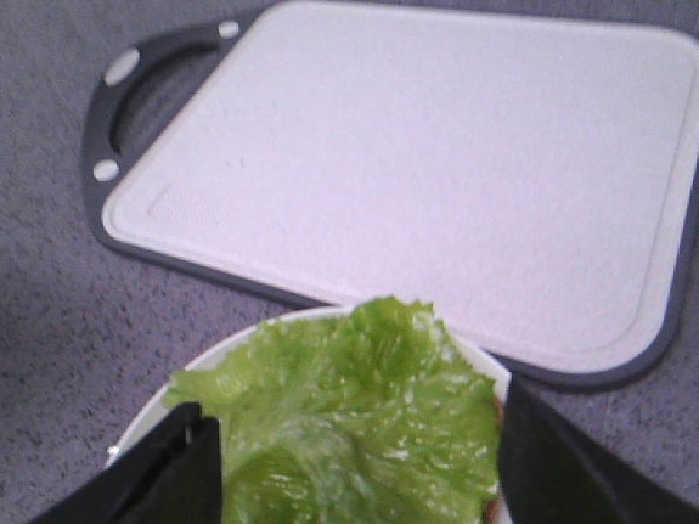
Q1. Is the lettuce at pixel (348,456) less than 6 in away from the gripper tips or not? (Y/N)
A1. Y.

